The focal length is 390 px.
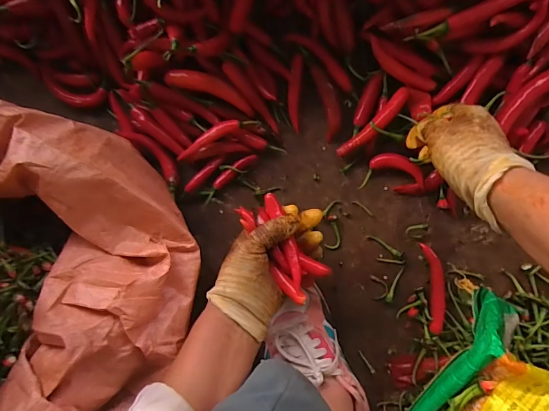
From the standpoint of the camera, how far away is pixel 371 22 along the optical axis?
1.495 feet

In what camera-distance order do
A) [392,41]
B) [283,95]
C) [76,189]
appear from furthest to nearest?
1. [283,95]
2. [392,41]
3. [76,189]

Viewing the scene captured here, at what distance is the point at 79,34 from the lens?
1.538 feet

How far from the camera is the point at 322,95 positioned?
48.1cm

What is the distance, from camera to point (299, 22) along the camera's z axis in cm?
48.1

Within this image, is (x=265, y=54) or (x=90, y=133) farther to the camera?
(x=265, y=54)

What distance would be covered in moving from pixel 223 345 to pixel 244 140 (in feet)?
0.827

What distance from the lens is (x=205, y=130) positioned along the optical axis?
495mm

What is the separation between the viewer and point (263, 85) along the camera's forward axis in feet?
1.585

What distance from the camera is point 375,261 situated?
0.487 metres

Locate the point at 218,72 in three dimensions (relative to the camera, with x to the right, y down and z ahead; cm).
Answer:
(-6.9, -16.3, 47.8)

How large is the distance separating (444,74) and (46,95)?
20.55 inches

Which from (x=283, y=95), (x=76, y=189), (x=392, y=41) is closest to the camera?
(x=76, y=189)

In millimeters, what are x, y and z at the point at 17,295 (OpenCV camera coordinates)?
(-261, 91, 396)

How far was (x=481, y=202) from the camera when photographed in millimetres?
316

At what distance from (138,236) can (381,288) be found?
29.6 cm

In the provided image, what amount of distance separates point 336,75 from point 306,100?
4.6 centimetres

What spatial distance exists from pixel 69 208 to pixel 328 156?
29.7 centimetres

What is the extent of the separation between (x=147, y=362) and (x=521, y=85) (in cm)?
48.8

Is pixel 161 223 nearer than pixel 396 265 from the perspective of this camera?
Yes

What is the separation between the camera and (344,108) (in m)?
0.484

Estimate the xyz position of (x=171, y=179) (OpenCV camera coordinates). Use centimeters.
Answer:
(-13.2, -3.4, 49.9)

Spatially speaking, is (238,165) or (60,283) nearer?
(60,283)
